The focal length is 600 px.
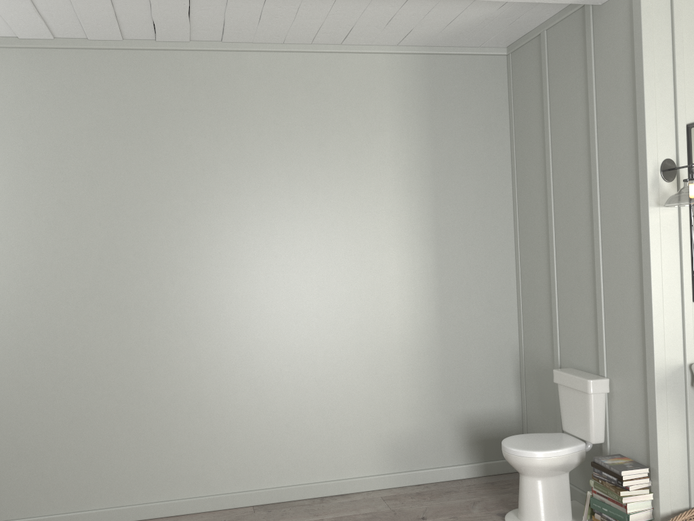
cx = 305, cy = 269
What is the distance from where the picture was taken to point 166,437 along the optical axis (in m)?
3.53

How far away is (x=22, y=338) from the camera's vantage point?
337 cm

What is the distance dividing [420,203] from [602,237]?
43.2 inches

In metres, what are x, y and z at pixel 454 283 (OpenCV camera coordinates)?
(0.96, 0.09, 3.86)

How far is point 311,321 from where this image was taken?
3685mm

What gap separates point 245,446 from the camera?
3.62 metres

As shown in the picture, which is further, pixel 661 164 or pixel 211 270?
pixel 211 270

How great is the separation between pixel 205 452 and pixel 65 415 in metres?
0.83

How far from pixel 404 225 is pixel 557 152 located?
3.21ft

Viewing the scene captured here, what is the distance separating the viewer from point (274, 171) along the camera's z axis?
3630 millimetres

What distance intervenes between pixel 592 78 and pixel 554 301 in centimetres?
126

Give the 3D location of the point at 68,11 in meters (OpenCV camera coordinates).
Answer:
(-1.19, -1.31, 3.03)

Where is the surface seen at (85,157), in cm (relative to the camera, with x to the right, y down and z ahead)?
(-125, -64, 342)

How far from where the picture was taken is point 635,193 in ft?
9.40

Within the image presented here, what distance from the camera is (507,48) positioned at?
153 inches

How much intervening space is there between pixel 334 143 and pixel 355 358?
1340 millimetres

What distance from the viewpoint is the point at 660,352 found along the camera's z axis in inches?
110

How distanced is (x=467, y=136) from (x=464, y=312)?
1134mm

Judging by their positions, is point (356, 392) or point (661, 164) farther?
point (356, 392)

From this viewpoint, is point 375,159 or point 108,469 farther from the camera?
point 375,159

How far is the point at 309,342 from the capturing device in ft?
12.1
